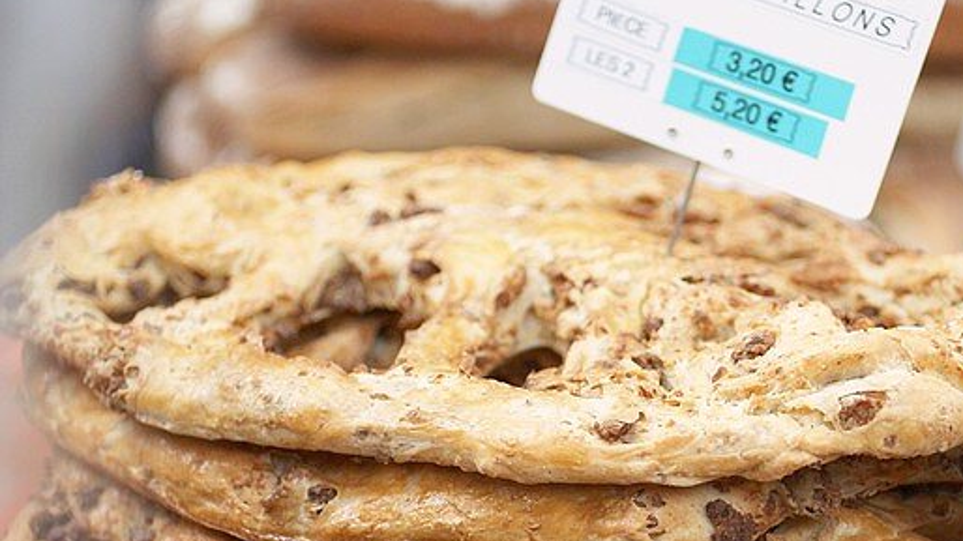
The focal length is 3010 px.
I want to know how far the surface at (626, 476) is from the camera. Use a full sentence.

The surface at (626, 476) appears at a camera distance of 29.2 inches.

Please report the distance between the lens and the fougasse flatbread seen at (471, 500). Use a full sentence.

The distance from the camera to the fougasse flatbread seen at (471, 500) is 29.8 inches.

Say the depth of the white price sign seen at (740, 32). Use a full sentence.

The depth of the white price sign seen at (740, 32) is 32.6 inches.

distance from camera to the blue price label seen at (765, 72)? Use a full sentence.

Relative to the camera, the blue price label seen at (765, 72) sits at a depth of 32.6 inches.

